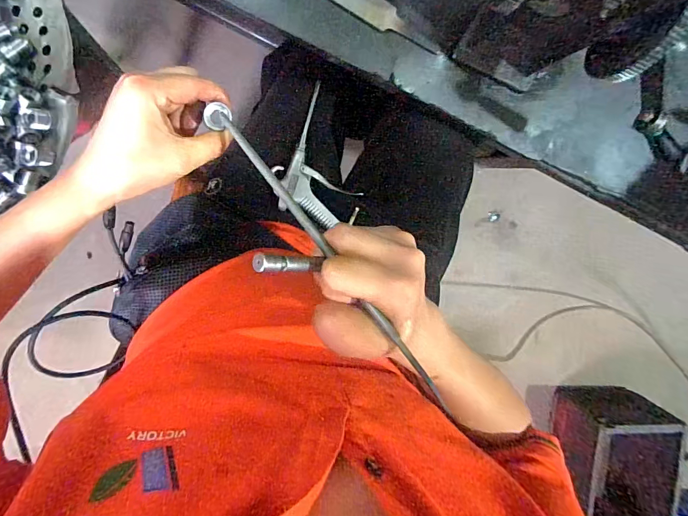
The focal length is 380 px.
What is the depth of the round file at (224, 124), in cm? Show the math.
Edges: (203, 112), (443, 401)
Real size: about 23.8 cm
Size in the image = sqrt((443 - 203)^2 + (401 - 112)^2) = 376 px
Distance = focal length * real size / size in the image = 380 * 23.8 / 376 = 24.1 cm
